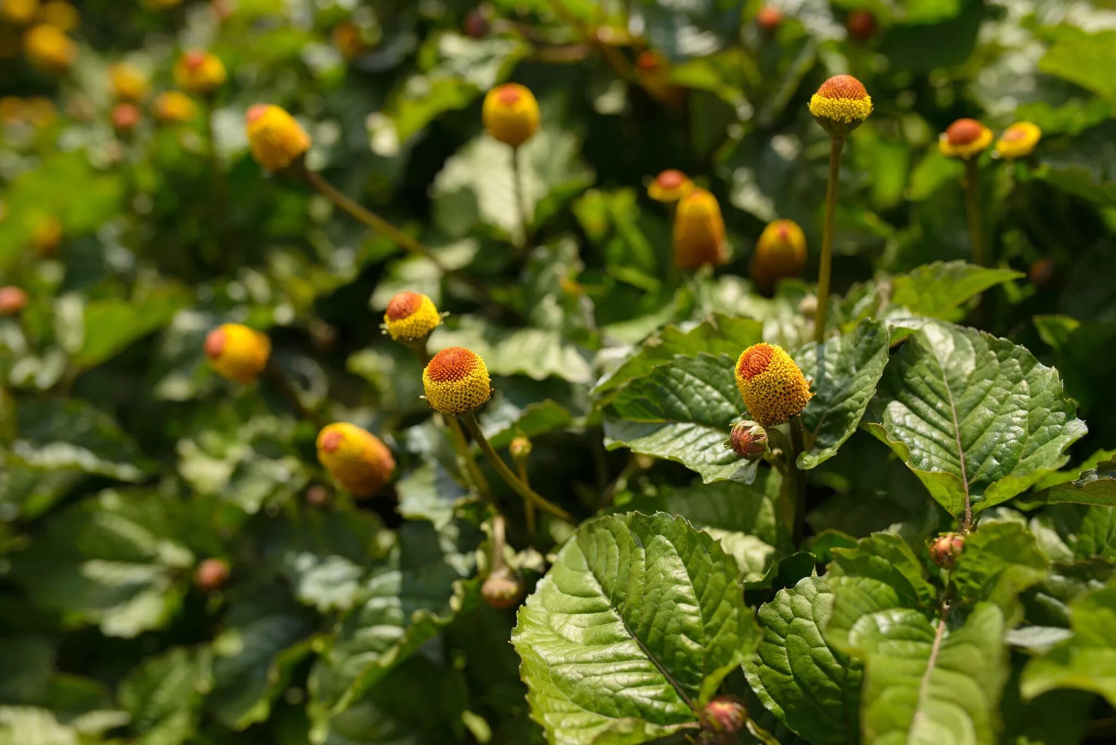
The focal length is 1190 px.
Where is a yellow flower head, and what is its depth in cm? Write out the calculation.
Pixel: (355, 458)
Opposite edges: (321, 430), (386, 483)
Size in pixels = √((386 - 321)² + (483 - 430)²) = 84 px
Actual size ≈ 2.2 cm
Depth = focal length · actual size / size in pixels = 1190 · 2.2 / 84 = 31.2 cm
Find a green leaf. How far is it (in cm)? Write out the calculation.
Pixel: (972, 416)
Opposite edges: (885, 373), (1063, 460)
Size in pixels = √((1063 - 885)² + (460 - 373)²) = 198 px
Actual size ≈ 4.4 cm
Depth = focal length · actual size / size in pixels = 1190 · 4.4 / 198 = 26.4 cm
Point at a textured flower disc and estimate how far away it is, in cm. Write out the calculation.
Pixel: (771, 385)
Opposite edges: (750, 346), (789, 418)
Size in pixels = √((789 - 750)² + (418 - 346)²) = 82 px
Actual size ≈ 1.7 cm
Depth = focal length · actual size / size in pixels = 1190 · 1.7 / 82 = 24.7 cm
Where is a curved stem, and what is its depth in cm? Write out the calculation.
Pixel: (827, 240)
Opposite edges: (818, 343), (836, 138)
Size in pixels = √((836 - 818)² + (343 - 138)²) = 206 px
Actual size ≈ 4.9 cm
Depth = focal length · actual size / size in pixels = 1190 · 4.9 / 206 = 28.3 cm
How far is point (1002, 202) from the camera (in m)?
0.33
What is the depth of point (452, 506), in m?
0.32
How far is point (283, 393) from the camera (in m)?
0.41
